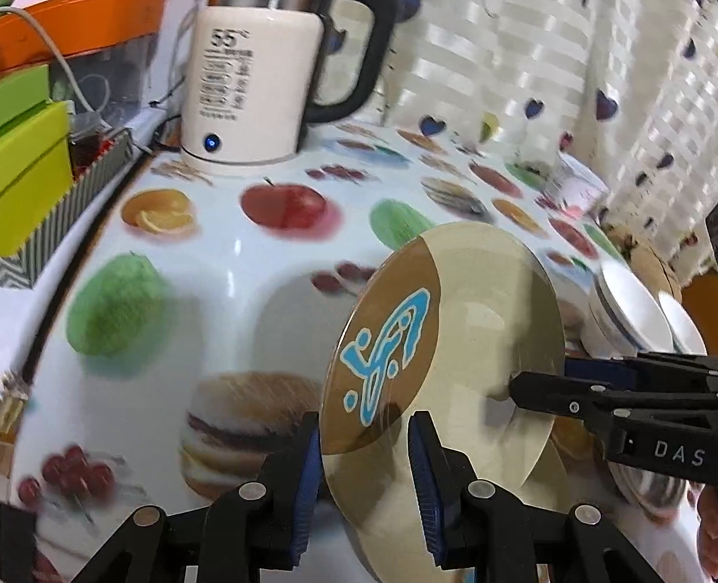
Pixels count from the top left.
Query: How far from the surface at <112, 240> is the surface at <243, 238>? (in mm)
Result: 116
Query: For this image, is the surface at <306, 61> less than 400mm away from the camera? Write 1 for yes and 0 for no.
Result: 1
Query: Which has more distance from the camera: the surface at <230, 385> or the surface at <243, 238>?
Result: surface at <243, 238>
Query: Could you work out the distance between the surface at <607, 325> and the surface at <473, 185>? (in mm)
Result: 305
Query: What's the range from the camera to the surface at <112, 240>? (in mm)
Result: 243
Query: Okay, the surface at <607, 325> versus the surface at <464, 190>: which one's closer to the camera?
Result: surface at <607, 325>
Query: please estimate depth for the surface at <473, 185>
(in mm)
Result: 499
